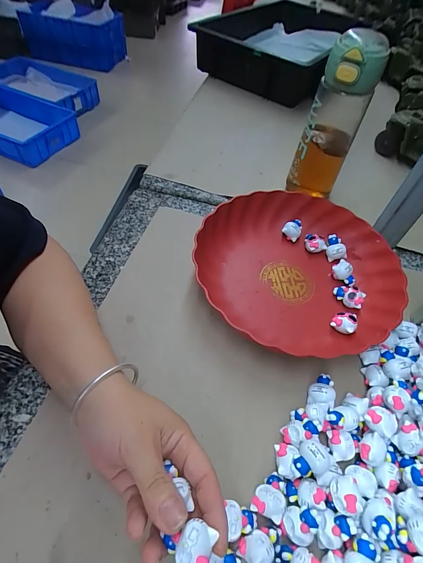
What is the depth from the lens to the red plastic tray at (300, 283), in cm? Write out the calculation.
Opposite edges: (194, 274), (404, 274)
True span across the line of sight ≈ 26.3 cm
Apparent span = 404 - 194 = 210 px
Focal length ≈ 310 px
Depth = focal length · true span / apparent span = 310 · 26.3 / 210 = 38.8 cm
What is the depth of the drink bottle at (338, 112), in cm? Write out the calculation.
Opposite edges: (369, 28), (311, 195)
True span across the line of sight ≈ 24.7 cm
Apparent span = √((369 - 311)² + (195 - 28)²) = 177 px
Depth = focal length · true span / apparent span = 310 · 24.7 / 177 = 43.3 cm
